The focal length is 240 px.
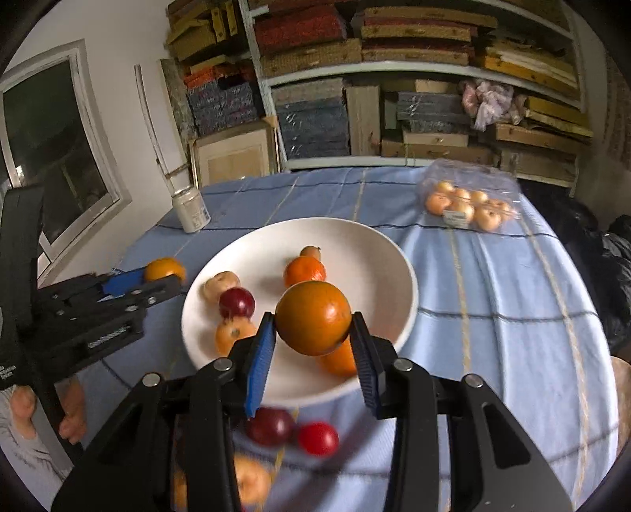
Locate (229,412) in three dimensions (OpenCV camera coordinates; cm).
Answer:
(-2.6, 4.9, 6.3)

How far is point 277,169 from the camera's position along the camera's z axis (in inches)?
51.99

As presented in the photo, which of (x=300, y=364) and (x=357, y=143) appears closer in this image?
(x=300, y=364)

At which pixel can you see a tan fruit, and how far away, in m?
(221, 284), 0.273 m

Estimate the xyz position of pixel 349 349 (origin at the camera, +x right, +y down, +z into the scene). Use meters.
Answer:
(0.029, 0.070, 0.179)

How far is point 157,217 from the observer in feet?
4.361

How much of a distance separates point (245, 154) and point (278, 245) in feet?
3.843

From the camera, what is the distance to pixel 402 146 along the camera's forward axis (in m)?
1.119

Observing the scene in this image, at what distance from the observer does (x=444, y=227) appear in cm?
34.2

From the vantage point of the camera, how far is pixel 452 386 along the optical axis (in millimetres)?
66

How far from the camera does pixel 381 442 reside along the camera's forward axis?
14.6 cm

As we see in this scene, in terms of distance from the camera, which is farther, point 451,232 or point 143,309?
point 451,232

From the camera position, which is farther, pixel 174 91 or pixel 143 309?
pixel 174 91

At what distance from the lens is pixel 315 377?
0.196 meters

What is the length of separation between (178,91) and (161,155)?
49.4 centimetres

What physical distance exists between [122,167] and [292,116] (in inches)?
41.29

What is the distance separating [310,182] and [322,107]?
87.7 cm

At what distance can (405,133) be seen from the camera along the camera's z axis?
3.484 ft

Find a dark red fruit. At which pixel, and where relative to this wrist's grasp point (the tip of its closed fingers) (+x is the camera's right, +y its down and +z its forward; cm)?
(237, 302), offset (-7.9, 0.9, 11.5)
